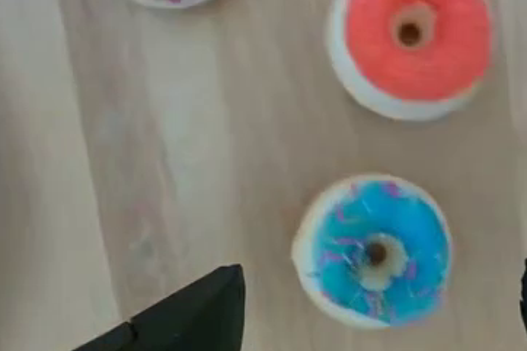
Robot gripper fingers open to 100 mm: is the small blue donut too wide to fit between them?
No
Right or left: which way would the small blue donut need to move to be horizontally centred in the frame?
Left
